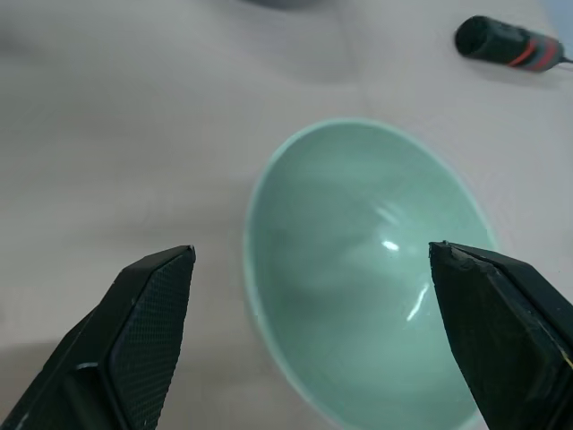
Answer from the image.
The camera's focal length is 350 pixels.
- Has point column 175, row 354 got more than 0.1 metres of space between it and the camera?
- No
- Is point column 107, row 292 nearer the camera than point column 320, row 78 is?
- Yes
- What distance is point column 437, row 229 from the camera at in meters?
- 0.207 metres
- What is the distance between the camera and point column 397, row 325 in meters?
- 0.193 metres
